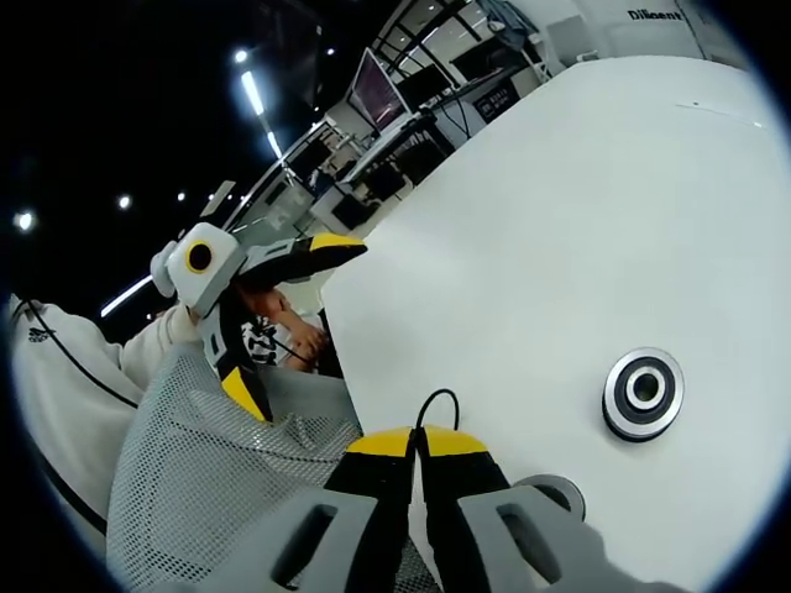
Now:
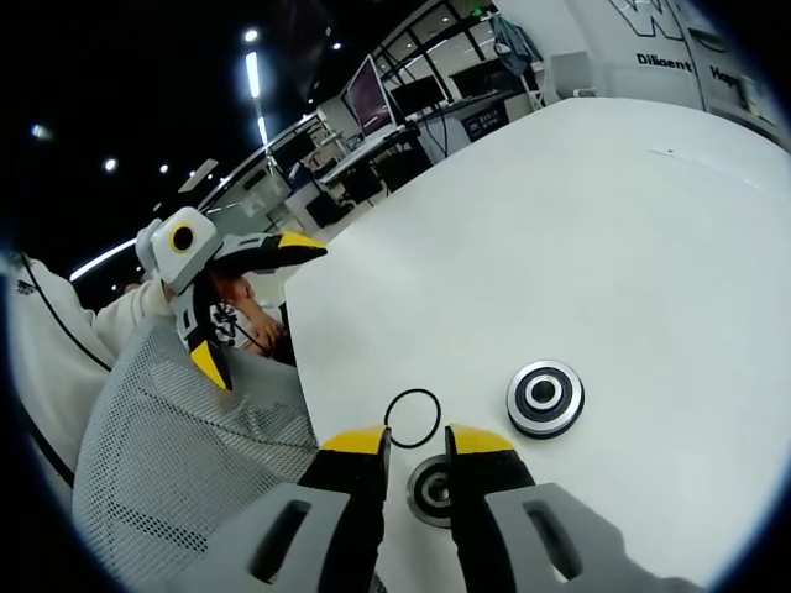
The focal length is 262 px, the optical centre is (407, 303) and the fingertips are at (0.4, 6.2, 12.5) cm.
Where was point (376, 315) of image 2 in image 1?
[429, 312]
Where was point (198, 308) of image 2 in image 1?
[226, 330]
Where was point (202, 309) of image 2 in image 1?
[231, 331]
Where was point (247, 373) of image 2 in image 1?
[288, 391]
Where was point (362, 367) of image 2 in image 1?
[420, 373]
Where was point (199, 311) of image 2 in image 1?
[228, 334]
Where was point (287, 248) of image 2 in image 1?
[320, 251]
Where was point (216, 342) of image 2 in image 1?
[250, 366]
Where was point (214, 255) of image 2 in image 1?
[239, 270]
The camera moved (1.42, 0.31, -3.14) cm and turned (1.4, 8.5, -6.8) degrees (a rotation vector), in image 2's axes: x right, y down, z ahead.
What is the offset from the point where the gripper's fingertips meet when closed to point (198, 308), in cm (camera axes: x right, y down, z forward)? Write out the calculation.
Match in image 1: (226, 330)
Lens distortion: too large to triangulate
Estimated depth ≈ 19.0 cm
Right of the camera ≈ -19.8 cm
Down from the camera ≈ 0.5 cm
From the fingertips = (right, down, depth) − fingertips = (-19.8, 0.5, 19.0) − (0.4, 6.2, 12.5) = (-20.2, -5.7, 6.5) cm
Between the fingers? no
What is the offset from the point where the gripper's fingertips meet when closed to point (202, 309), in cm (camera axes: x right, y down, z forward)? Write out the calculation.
Match in image 1: (231, 331)
Lens distortion: too large to triangulate
Estimated depth ≈ 19.6 cm
Right of the camera ≈ -19.8 cm
Down from the camera ≈ 0.6 cm
From the fingertips = (right, down, depth) − fingertips = (-19.8, 0.6, 19.6) − (0.4, 6.2, 12.5) = (-20.2, -5.6, 7.1) cm
Between the fingers? no
